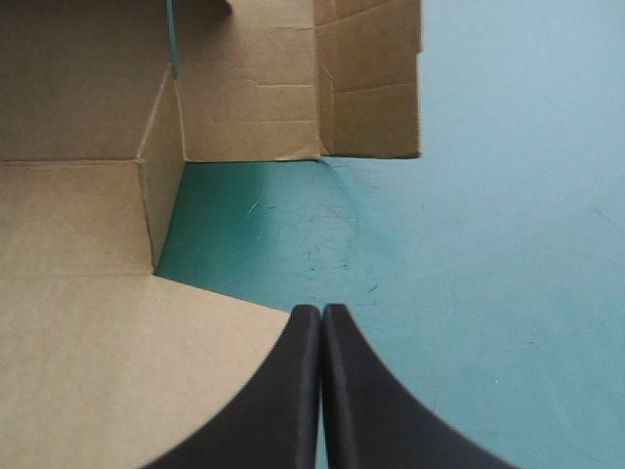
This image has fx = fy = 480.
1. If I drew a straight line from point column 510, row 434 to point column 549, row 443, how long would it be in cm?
1.8 cm
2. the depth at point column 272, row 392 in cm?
8.0 cm
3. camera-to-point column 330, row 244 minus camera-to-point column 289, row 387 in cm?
22.1 cm
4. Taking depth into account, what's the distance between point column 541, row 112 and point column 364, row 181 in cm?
15.7 cm
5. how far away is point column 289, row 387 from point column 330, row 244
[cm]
22.2 cm
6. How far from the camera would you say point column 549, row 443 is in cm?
22.8 cm
